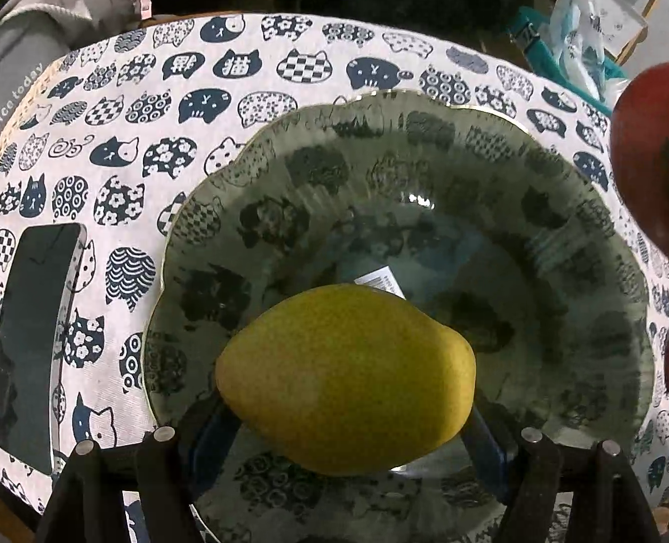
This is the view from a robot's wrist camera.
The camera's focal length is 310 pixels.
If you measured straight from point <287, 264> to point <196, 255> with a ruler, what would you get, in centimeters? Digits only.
5.1
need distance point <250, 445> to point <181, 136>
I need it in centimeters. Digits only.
19.5
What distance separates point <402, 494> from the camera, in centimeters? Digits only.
11.8
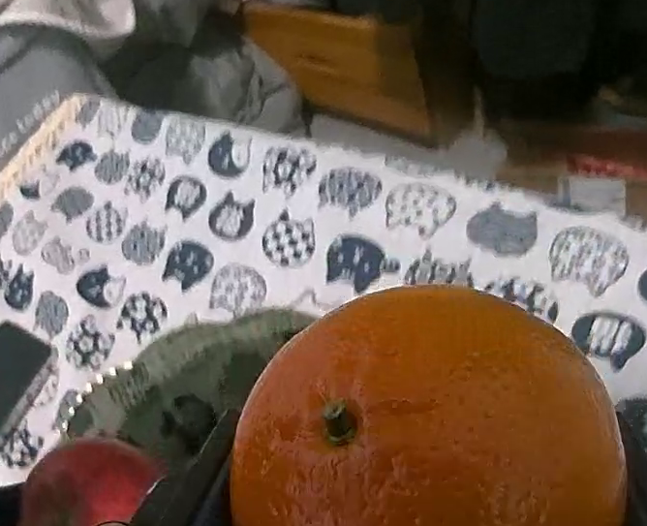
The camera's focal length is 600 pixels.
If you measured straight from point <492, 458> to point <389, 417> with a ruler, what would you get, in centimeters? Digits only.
1.4
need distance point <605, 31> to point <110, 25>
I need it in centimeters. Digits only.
52.8
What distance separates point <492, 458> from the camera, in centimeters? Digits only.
7.1
